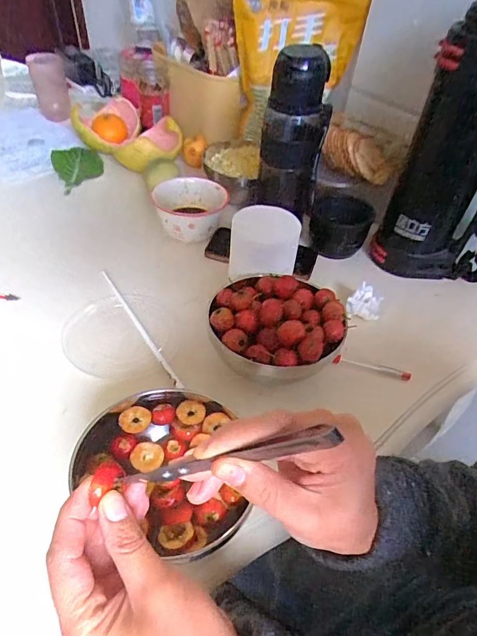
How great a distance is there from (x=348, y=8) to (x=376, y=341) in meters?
0.475

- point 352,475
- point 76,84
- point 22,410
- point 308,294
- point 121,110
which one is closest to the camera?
point 352,475

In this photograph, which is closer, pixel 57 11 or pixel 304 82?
pixel 304 82

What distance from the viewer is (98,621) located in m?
0.157

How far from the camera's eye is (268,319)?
426 mm

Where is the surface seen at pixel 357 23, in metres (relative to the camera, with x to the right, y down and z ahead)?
(0.171, -0.410, 0.703)

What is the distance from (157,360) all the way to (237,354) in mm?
109

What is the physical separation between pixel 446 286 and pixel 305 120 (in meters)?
0.303

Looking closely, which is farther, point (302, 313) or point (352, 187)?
point (352, 187)

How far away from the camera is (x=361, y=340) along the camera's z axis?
1.698 feet

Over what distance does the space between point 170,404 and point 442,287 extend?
0.462m

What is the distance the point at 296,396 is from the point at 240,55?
1.821 ft

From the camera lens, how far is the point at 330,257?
652 millimetres

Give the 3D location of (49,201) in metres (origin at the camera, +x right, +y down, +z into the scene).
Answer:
(-0.302, -0.168, 0.675)

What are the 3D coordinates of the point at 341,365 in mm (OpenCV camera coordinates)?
(121, 65, 475)

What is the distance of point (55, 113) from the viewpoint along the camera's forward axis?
0.924 meters

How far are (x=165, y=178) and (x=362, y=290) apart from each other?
35.4cm

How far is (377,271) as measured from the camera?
0.627 meters

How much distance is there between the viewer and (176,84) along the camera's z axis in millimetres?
824

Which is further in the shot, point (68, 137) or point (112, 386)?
point (68, 137)

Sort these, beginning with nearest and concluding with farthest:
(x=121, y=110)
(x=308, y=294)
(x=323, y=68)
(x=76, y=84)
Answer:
(x=308, y=294) < (x=323, y=68) < (x=121, y=110) < (x=76, y=84)

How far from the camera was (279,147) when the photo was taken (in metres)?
0.594

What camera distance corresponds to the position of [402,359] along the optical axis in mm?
500
